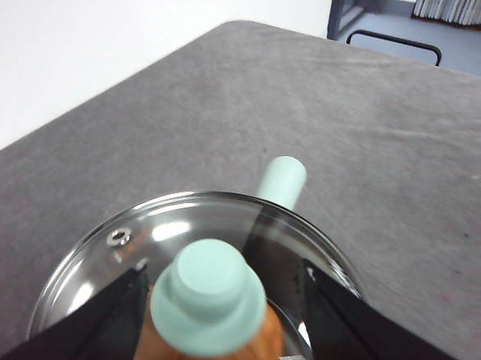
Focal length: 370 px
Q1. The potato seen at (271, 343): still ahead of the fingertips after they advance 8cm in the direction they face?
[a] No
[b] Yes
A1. [a] No

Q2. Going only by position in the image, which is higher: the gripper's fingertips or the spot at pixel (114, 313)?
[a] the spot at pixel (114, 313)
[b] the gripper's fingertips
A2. [b] the gripper's fingertips

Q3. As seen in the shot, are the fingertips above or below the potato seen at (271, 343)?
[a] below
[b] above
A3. [b] above

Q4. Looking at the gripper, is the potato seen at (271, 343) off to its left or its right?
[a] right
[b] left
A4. [a] right

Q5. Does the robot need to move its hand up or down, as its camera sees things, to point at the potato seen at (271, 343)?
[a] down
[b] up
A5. [a] down

